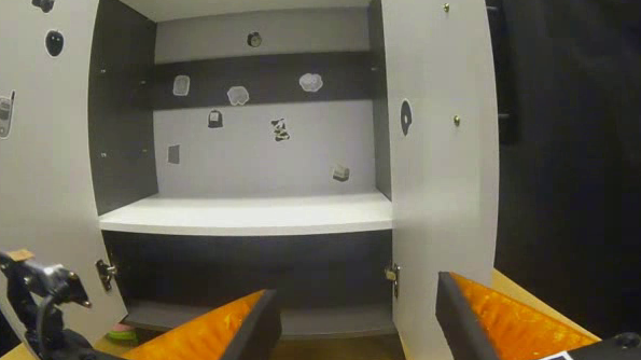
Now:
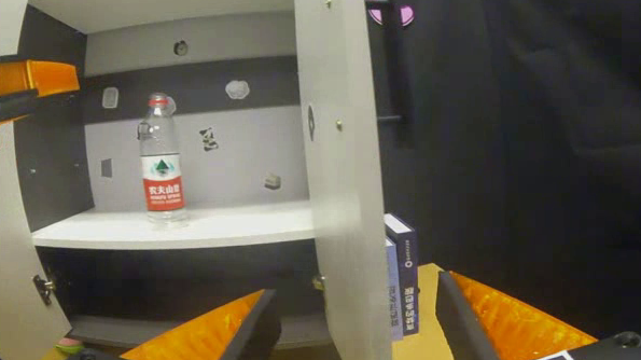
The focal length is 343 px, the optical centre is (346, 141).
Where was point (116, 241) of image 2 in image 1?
[183, 227]
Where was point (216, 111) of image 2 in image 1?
[288, 102]
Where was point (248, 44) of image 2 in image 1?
[322, 38]
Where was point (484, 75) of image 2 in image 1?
[544, 78]
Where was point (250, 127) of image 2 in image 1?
[322, 120]
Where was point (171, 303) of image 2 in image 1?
[230, 290]
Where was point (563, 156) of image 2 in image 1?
[617, 162]
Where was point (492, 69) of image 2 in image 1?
[552, 72]
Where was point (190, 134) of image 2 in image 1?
[261, 124]
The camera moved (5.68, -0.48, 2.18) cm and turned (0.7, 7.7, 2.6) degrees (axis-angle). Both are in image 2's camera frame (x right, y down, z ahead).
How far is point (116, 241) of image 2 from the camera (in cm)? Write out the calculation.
In image 1: (183, 227)
Lens distortion: too large to triangulate
Estimated depth ≈ 43.2 cm
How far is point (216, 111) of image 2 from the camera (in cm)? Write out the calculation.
In image 1: (288, 102)
Lens distortion: too large to triangulate
Estimated depth ≈ 77.8 cm
